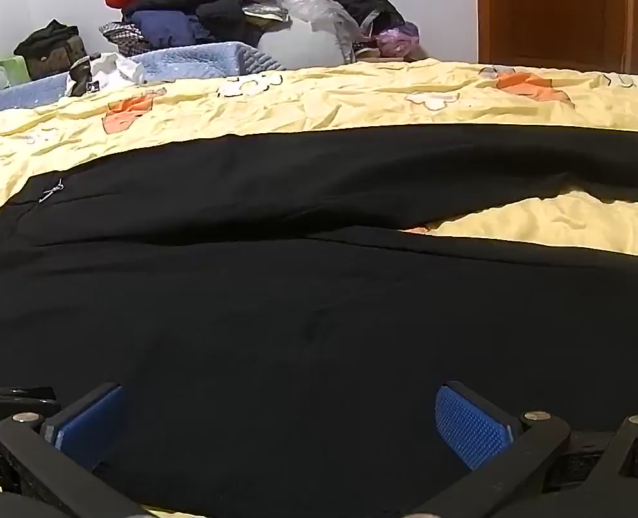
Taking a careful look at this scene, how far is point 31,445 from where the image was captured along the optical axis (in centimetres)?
6.8

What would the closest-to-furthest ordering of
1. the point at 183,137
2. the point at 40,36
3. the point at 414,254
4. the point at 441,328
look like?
the point at 441,328
the point at 414,254
the point at 183,137
the point at 40,36

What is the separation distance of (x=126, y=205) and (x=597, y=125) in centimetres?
41.0

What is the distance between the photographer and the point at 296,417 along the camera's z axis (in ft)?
0.54

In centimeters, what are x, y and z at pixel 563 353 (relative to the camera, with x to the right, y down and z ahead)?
(9.8, 3.7, 17.2)

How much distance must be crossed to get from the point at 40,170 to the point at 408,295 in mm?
434

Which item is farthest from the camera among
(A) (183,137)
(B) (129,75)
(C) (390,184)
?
(B) (129,75)

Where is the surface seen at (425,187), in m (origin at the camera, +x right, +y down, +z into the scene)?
(0.073, -0.049, 0.322)

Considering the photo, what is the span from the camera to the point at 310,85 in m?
0.57

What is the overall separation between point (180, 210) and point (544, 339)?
230 millimetres

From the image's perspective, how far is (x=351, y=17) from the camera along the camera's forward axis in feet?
6.42

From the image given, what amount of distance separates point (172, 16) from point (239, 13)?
267mm

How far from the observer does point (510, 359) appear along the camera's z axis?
174mm

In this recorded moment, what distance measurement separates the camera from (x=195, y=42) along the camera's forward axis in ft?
5.48

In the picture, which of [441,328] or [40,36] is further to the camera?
[40,36]

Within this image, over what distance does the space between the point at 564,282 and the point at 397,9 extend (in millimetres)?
2429

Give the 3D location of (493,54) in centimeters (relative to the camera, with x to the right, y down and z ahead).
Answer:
(91.5, -105.8, 221.9)

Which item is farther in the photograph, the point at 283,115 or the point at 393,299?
the point at 283,115

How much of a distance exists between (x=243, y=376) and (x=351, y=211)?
0.13m

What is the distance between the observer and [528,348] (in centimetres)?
17.6

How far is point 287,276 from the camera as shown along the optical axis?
0.755ft

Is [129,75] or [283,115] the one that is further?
[129,75]

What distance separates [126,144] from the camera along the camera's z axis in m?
0.47
